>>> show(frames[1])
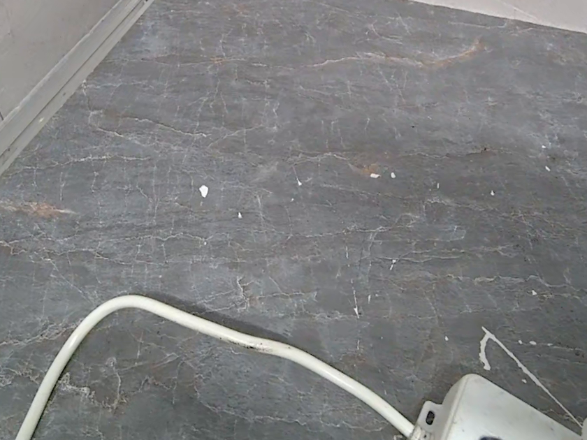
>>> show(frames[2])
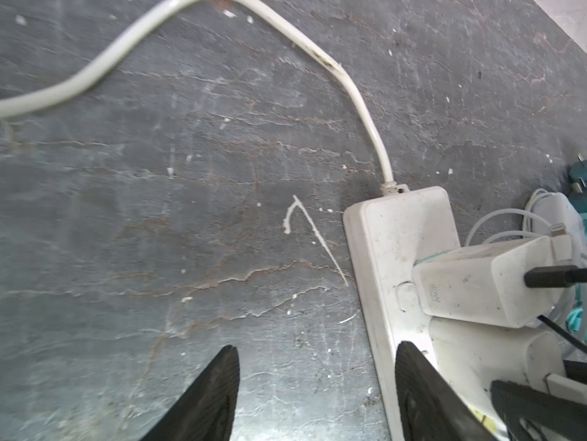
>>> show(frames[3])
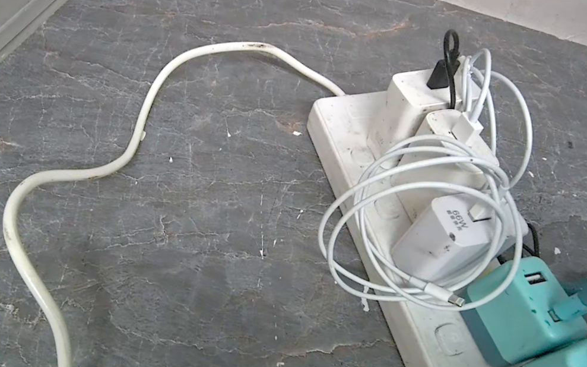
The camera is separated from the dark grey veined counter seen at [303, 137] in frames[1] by 15.1 inches.
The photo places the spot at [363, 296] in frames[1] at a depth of 11.9 inches.
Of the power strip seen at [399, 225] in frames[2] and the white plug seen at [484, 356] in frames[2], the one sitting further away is the power strip.
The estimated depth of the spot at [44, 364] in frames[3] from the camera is 8.2 inches.
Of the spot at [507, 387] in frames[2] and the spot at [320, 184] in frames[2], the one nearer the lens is the spot at [507, 387] in frames[2].
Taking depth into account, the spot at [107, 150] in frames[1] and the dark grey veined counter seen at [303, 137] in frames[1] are 6.2 inches apart.
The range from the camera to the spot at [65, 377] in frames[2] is 5.4 inches.
